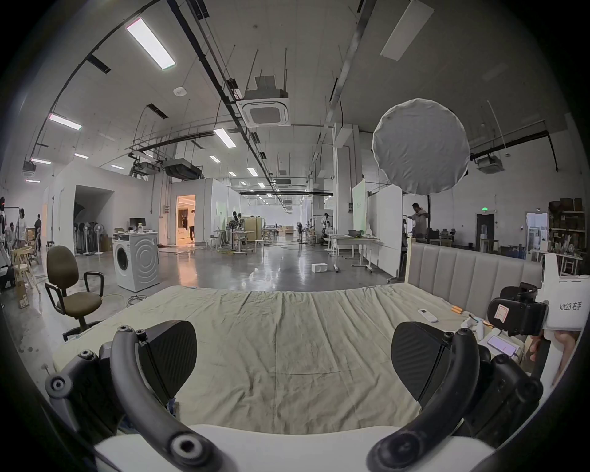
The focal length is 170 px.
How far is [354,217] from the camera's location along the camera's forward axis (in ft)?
15.658

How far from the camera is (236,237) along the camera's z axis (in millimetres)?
6528

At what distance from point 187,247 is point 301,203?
209.97 inches

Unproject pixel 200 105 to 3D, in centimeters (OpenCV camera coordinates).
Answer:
(-323.9, -446.1, 427.8)

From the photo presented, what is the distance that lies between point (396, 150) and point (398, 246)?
6.826ft

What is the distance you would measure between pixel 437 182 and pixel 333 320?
1.363 m

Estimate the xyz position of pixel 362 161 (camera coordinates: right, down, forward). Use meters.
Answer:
(2.735, -3.061, 6.409)

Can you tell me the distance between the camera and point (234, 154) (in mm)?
7060

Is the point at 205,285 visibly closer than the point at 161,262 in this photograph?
Yes

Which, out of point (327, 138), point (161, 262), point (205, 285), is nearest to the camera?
point (205, 285)

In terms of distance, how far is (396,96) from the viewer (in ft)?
12.120

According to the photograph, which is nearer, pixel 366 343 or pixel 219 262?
pixel 366 343

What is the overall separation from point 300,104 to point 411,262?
604.1 centimetres

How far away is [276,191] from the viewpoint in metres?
7.772

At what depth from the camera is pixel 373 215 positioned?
4001 millimetres

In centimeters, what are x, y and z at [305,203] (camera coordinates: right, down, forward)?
(48.0, -154.5, 799.6)

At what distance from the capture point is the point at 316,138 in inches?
273.88

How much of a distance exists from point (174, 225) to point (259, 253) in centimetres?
426.7

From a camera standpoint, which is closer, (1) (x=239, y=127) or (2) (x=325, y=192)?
(1) (x=239, y=127)

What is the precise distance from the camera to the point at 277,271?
3.737 m

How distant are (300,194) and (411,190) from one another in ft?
22.509

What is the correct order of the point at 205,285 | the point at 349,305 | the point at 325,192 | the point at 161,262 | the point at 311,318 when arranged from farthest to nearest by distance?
the point at 325,192
the point at 161,262
the point at 205,285
the point at 349,305
the point at 311,318

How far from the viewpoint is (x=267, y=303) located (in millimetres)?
1007
